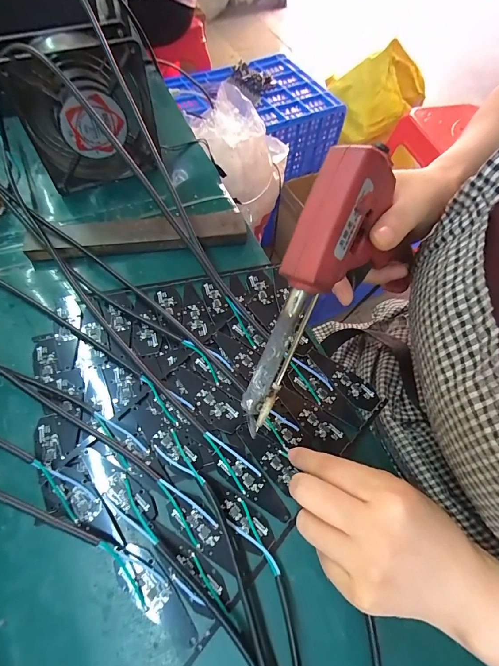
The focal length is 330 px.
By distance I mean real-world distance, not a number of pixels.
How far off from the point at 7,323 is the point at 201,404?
0.607 feet

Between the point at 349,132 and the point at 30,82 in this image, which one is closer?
the point at 30,82

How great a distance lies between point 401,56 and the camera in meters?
1.32

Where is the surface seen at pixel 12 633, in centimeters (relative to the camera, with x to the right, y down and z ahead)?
(-13.8, 17.5, 18.3)

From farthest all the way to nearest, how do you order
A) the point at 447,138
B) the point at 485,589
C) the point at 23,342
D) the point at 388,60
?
1. the point at 388,60
2. the point at 447,138
3. the point at 23,342
4. the point at 485,589

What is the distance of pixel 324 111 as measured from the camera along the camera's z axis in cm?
113.8

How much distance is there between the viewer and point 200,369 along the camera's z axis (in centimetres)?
26.7

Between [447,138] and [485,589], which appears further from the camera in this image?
[447,138]

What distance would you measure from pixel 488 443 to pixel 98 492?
0.23 m

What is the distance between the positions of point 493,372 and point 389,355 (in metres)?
0.19

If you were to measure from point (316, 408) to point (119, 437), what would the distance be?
0.492 ft

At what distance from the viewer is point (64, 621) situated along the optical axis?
188 millimetres

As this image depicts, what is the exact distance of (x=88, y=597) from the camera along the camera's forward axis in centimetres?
19.4

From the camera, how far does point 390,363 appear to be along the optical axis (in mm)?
333

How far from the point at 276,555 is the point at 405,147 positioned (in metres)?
1.27

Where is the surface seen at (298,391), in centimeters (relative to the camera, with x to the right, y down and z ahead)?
(3.9, 4.8, 26.4)

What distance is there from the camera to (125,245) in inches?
12.61

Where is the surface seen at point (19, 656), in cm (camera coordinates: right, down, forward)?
(-13.1, 18.4, 17.9)

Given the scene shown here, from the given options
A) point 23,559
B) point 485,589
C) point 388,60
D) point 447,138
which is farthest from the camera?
point 388,60

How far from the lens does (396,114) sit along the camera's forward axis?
4.330 ft

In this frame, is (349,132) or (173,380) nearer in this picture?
(173,380)

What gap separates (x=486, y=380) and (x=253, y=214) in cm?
64.5

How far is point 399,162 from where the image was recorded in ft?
3.72
